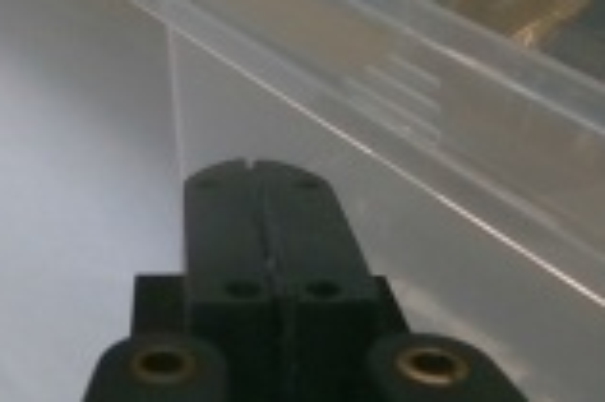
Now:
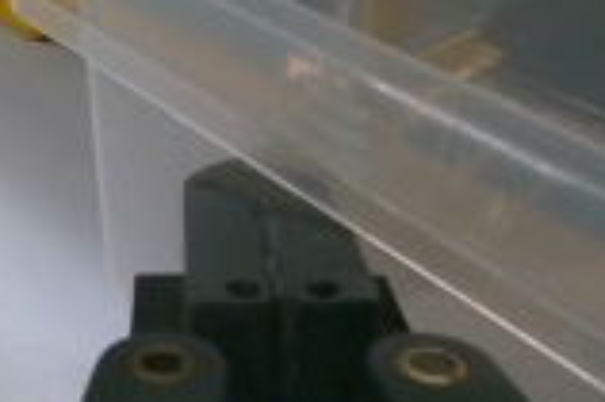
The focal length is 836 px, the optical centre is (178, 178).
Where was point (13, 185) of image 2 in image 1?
[105, 121]
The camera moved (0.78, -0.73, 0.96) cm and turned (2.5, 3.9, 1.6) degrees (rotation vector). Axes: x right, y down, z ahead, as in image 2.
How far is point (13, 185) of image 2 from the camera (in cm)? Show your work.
Same point in image 1: (105, 121)
Lens distortion: small
Corrected for the turn = (105, 121) rotated by (-2.5, -3.9, -1.6) degrees = (46, 160)
Shift in x = 46 − 13 = 33 px
Pixels from centre = 46 − 178 = -132 px
Depth = (focal length × move right − pixels from centre × move ahead) ÷ shift = (836 × 0.78 − (-132) × 0.96) ÷ 33 = (652.08 − (-126.72)) ÷ 33 = 778.8 ÷ 33 = 23.6 cm
